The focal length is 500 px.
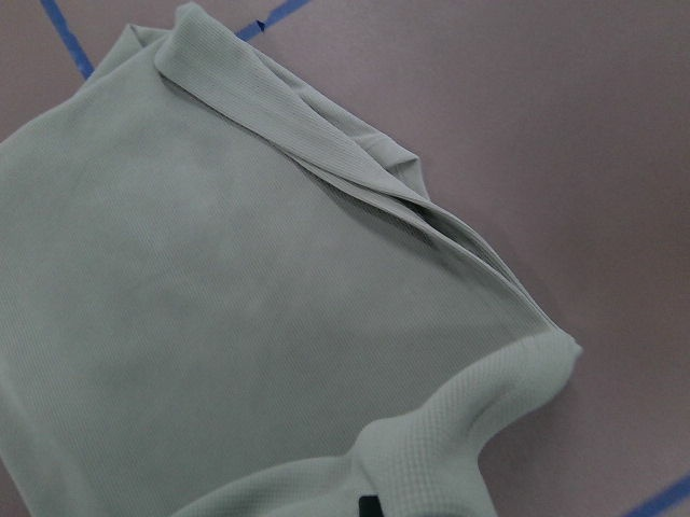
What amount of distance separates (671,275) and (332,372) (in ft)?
0.71

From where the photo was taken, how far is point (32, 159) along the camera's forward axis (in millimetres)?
359

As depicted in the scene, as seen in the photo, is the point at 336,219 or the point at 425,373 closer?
the point at 425,373

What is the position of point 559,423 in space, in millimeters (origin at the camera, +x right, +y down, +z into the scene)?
(128, 100, 299)

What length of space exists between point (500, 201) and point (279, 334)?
16.8 centimetres

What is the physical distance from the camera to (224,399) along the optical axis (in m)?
0.32

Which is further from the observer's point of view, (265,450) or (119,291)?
(119,291)

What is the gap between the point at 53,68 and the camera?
372 millimetres

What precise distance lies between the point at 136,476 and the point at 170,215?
172mm

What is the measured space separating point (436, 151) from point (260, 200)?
12.3cm

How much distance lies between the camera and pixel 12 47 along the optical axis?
37.9cm

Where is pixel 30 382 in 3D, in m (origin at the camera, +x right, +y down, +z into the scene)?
(-0.213, 0.085, 0.335)

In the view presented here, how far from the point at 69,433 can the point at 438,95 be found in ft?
1.09

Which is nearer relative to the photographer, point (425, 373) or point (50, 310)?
point (425, 373)

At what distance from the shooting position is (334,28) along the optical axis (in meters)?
0.36

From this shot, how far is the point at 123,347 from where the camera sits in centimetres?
33.3

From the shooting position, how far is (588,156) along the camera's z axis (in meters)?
0.32

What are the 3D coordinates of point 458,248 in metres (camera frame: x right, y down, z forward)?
(0.073, -0.006, 0.322)

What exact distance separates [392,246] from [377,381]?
0.09m

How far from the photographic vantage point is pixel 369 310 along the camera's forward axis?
12.65 inches

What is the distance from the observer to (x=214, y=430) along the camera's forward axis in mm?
319
